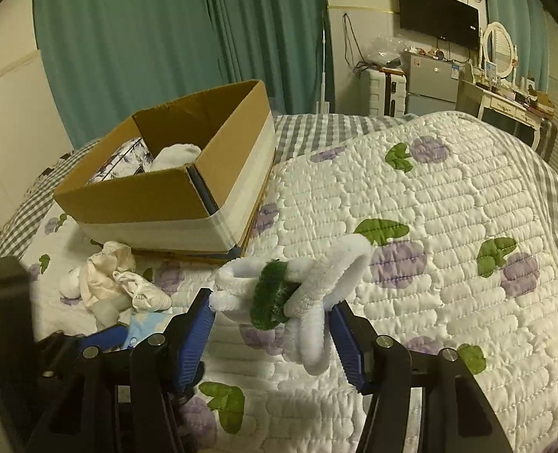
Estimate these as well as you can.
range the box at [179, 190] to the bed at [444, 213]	20.8cm
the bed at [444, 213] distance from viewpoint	16.8cm
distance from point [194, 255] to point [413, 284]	19.1cm
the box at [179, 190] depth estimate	14.2cm
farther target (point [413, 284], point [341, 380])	point [413, 284]
